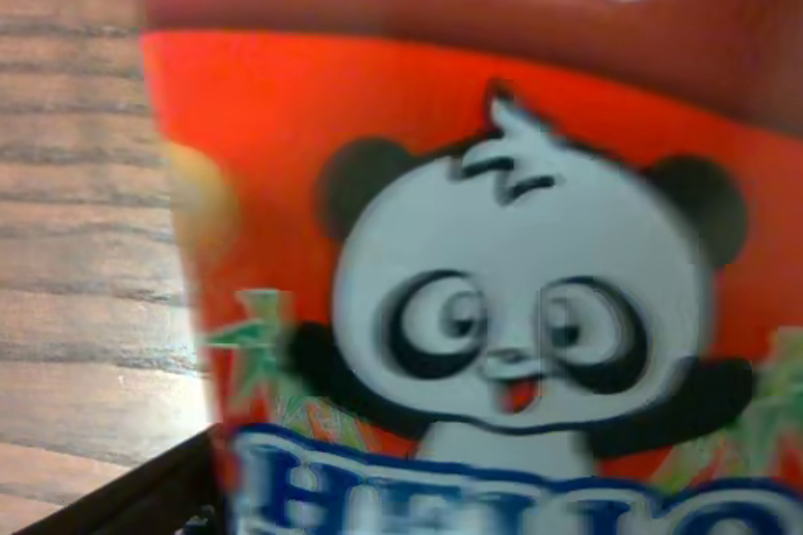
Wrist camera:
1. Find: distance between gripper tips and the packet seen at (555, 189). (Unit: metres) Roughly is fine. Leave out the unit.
0.07
